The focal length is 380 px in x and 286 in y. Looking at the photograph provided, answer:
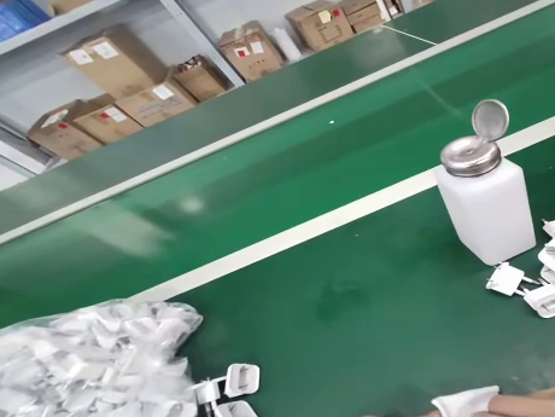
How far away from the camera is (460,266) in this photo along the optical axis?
34.6cm

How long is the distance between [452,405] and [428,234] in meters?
0.212

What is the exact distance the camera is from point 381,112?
0.666m

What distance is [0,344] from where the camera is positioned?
0.487 meters

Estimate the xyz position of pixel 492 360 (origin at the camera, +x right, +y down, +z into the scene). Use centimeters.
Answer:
(17.3, 16.5, 27.5)

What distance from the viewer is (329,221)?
0.498 metres

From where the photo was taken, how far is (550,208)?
34.7cm

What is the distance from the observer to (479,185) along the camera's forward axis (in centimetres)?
25.0

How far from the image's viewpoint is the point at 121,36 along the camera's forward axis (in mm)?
3205

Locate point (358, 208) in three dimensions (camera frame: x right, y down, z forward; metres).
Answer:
(0.108, 0.000, 0.487)

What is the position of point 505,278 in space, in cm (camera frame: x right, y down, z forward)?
(20.2, 8.3, 30.0)

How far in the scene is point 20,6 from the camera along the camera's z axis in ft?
9.057

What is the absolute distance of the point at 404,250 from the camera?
39.6 cm
